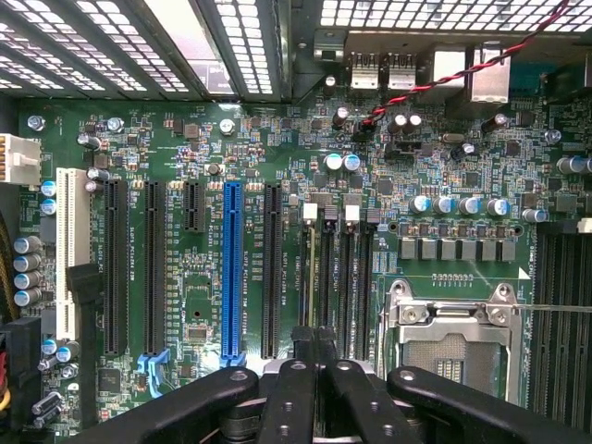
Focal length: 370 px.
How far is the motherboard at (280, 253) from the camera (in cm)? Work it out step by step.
Real span ≈ 26.4 cm
Edge pixels: (41, 261), (535, 246)
Span in the image = sqrt((535 - 41)^2 + (261 - 246)^2) = 494 px
Distance = focal length * real span / span in the image = 370 * 26.4 / 494 = 19.8 cm
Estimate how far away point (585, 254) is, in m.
0.189
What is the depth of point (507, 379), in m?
0.193
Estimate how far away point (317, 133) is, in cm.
19.1
